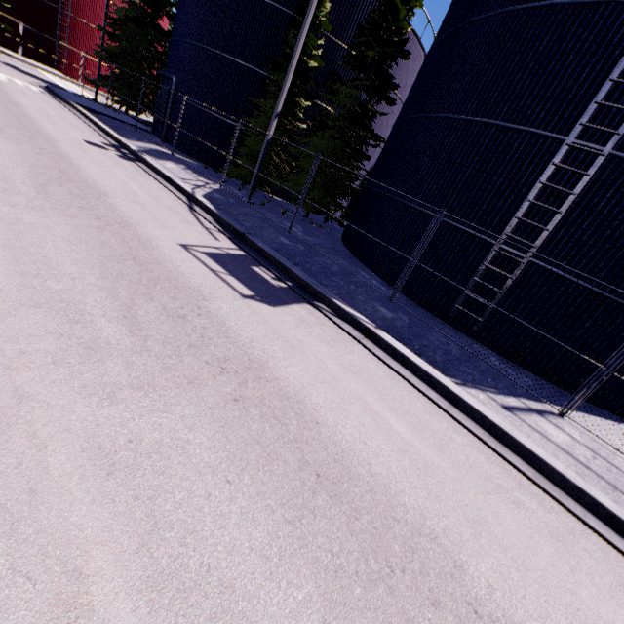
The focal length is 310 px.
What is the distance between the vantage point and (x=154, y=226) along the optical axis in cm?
760

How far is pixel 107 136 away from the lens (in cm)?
1482

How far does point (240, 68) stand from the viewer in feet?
59.8

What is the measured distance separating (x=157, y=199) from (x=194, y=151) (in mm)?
13211

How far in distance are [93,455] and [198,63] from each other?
77.8ft

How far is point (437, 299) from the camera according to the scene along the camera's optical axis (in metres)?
10.9

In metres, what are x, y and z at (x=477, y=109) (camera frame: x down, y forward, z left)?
(-6.59, 10.16, -5.38)

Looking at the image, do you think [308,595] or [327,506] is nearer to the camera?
[308,595]

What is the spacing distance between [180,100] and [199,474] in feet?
79.5

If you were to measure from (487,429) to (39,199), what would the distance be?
31.8 ft

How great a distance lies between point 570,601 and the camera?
3312mm

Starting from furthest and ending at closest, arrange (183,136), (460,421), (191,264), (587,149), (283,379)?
1. (183,136)
2. (587,149)
3. (191,264)
4. (460,421)
5. (283,379)

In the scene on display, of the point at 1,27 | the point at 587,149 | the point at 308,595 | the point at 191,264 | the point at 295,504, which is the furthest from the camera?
the point at 1,27

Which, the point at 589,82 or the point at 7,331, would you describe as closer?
the point at 7,331

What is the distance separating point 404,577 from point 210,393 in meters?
2.65

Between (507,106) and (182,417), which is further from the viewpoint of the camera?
(507,106)

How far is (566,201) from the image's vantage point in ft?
27.7

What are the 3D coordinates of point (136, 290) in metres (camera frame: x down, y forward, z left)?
(-0.35, 4.95, 2.78)

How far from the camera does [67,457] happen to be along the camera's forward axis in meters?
2.50

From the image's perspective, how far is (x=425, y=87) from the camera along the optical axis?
41.4 ft

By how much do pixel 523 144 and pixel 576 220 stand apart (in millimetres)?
2690

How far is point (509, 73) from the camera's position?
31.0 ft

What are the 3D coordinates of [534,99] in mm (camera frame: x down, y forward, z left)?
(-6101, 8977, -6410)
